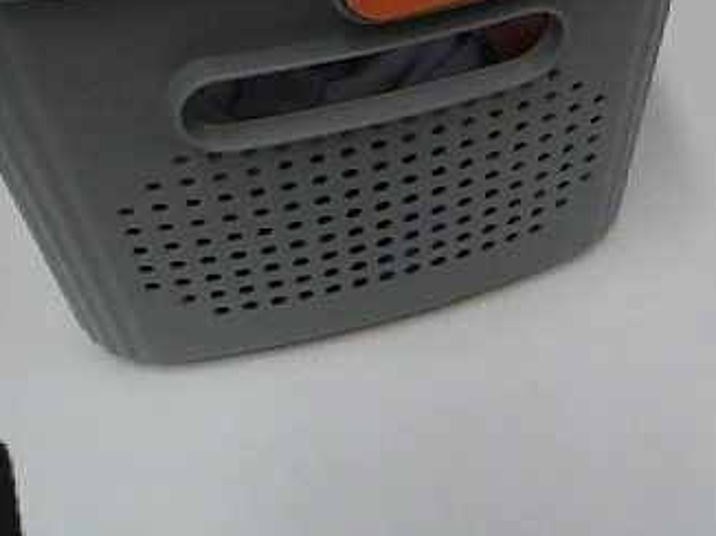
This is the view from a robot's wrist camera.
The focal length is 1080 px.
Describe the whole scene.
A grey plastic basket with many small holes and a long handle slot stands on a plain white surface. Some dark and greyish material shows through the slot, and part of something orange is at the top edge. A small black shape is at the lower left edge.
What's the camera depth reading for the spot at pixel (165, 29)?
11 in
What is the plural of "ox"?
Oxen
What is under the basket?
A white surface
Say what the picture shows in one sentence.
A grey plastic basket with a slot handle and rows of small holes sits on a white surface.
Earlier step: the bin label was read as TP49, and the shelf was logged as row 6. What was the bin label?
The bin label was TP49.
